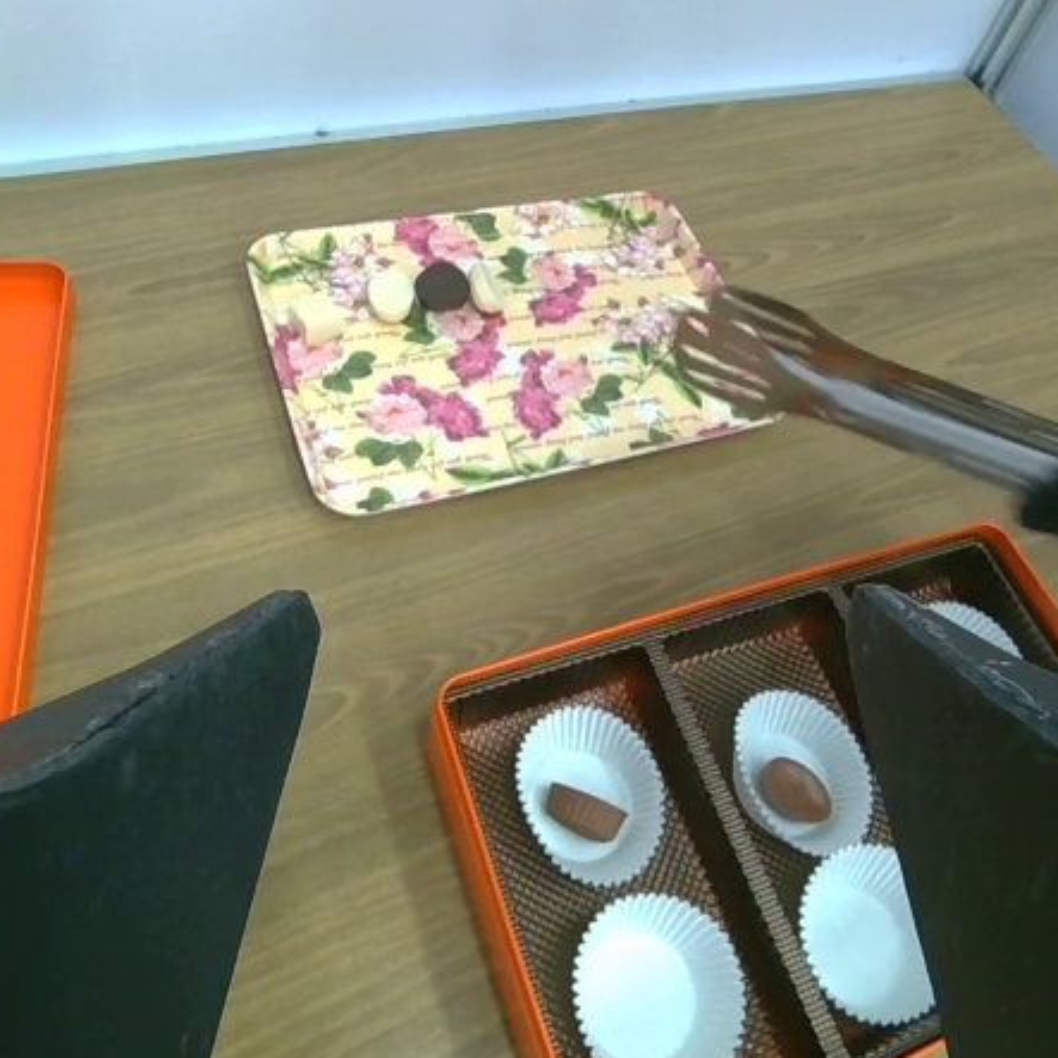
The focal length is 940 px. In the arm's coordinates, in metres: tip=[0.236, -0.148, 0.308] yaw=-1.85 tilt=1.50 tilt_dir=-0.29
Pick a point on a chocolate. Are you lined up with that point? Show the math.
Chocolate: pixel (576, 810)
Going straight down, the gripper lands at: (455, 947)
Gap right in the picture ~ 0.048 m
Gap up in the picture ~ 0.054 m
Picture right, in the arm's axes = (cos(yaw), sin(yaw)) = (cos(-1.85), sin(-1.85)) = (-0.276, -0.961)
Picture up, in the arm's axes = (-sin(yaw), cos(yaw)) = (0.961, -0.276)
Move = gap right * picture right + gap up * picture up = 0.048 * (-0.276, -0.961) + 0.054 * (0.961, -0.276) = (0.039, -0.061) m
Goal = tip + move = (0.236, -0.148) + (0.039, -0.061) = (0.275, -0.209) m
Distance to move = sqrt(0.039**2 + (-0.061)**2) = 0.072 m
Lined up (within 0.02 m)? 0.072 >= 0.02, so no
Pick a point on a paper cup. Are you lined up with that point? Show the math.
Paper cup: pixel (657, 970)
Going straight down, the gripper lands at: (455, 947)
Gap right in the picture ~ 0.082 m
Gap up in the picture ~ -0.011 m
Picture right, in the arm's axes = (cos(yaw), sin(yaw)) = (cos(-1.85), sin(-1.85)) = (-0.276, -0.961)
Picture up, in the arm's axes = (-sin(yaw), cos(yaw)) = (0.961, -0.276)
Move = gap right * picture right + gap up * picture up = 0.082 * (-0.276, -0.961) + (-0.011) * (0.961, -0.276) = (-0.033, -0.076) m
Goal = tip + move = (0.236, -0.148) + (-0.033, -0.076) = (0.203, -0.224) m
Distance to move = sqrt((-0.033)**2 + (-0.076)**2) = 0.083 m
Lined up (within 0.02 m)? 0.083 >= 0.02, so no
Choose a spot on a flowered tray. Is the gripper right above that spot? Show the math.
Flowered tray: pixel (428, 409)
Going straight down, the gripper lands at: (455, 947)
Gap right in the picture ~ -0.037 m
Gap up in the picture ~ 0.279 m
Picture right, in the arm's axes = (cos(yaw), sin(yaw)) = (cos(-1.85), sin(-1.85)) = (-0.276, -0.961)
Picture up, in the arm's axes = (-sin(yaw), cos(yaw)) = (0.961, -0.276)
Move = gap right * picture right + gap up * picture up = -0.037 * (-0.276, -0.961) + 0.279 * (0.961, -0.276) = (0.278, -0.041) m
Goal = tip + move = (0.236, -0.148) + (0.278, -0.041) = (0.514, -0.189) m
Distance to move = sqrt(0.278**2 + (-0.041)**2) = 0.281 m
Lined up (within 0.02 m)? 0.281 >= 0.02, so no
